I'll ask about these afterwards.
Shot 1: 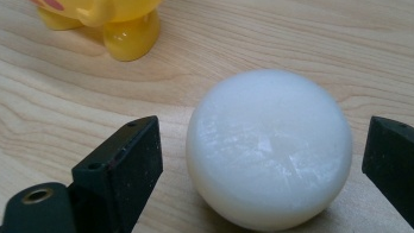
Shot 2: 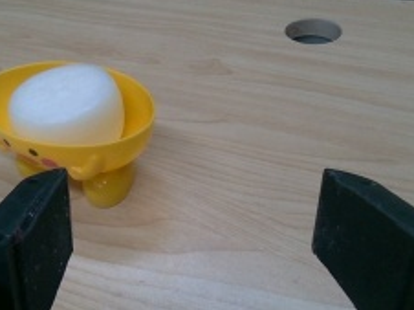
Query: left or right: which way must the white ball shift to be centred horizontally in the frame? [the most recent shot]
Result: right
